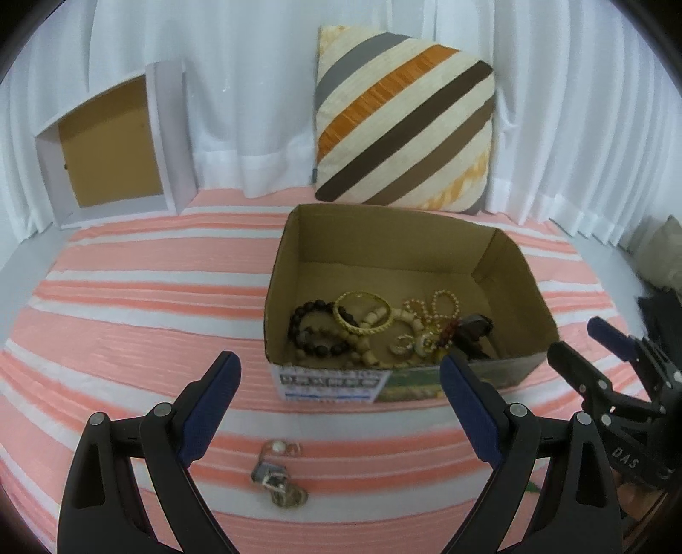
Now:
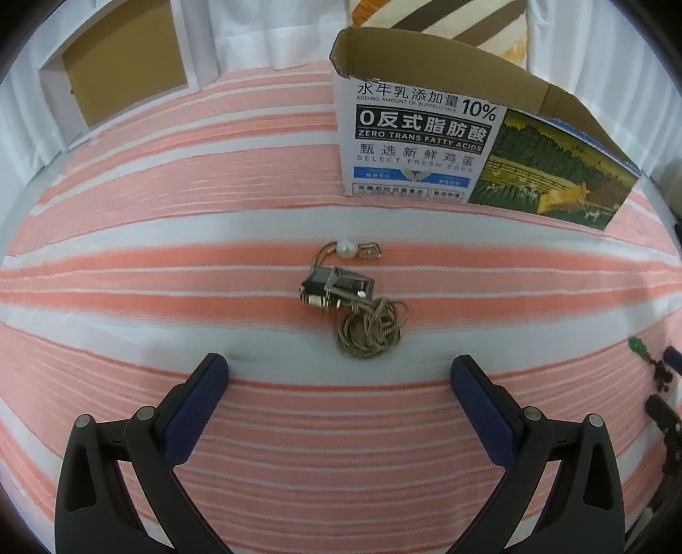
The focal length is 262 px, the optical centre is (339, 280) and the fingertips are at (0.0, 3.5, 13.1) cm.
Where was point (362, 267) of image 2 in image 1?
[289, 458]
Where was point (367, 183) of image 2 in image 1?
[294, 398]
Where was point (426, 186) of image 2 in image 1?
[338, 399]
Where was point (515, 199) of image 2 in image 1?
[414, 397]
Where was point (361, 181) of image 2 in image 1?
[290, 397]
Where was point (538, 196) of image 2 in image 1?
[434, 392]
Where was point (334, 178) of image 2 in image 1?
[274, 389]
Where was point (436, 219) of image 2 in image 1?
[342, 423]
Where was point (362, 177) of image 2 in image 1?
[290, 396]
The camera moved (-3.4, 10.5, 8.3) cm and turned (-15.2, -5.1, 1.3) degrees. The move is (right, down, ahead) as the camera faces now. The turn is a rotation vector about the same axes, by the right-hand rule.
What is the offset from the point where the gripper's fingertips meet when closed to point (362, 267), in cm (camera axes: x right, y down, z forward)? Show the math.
In image 1: (289, 458)
Lens distortion: too large to triangulate
Depth ≈ 13.3 cm
Right of the camera = (x - centre x) * depth / focal length = (362 - 339) * 13.3 / 262 = 1.2 cm
Down from the camera = (y - centre y) * depth / focal length = (267 - 280) * 13.3 / 262 = -0.7 cm
From the fingertips = (right, down, depth) - fingertips = (1.2, -0.7, 13.3) - (0.0, 3.5, 13.1) = (1.2, -4.2, 0.2) cm
Would the fingertips close on that exact spot? no
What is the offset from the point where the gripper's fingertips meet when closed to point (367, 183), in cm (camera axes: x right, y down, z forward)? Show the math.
In image 1: (294, 398)
Lens distortion: too large to triangulate
Depth ≈ 15.3 cm
Right of the camera ≈ 1.7 cm
Down from the camera ≈ -6.0 cm
From the fingertips = (right, down, depth) - fingertips = (1.7, -6.0, 15.3) - (0.0, 3.5, 13.1) = (1.7, -9.5, 2.2) cm
Would the fingertips close on that exact spot? no
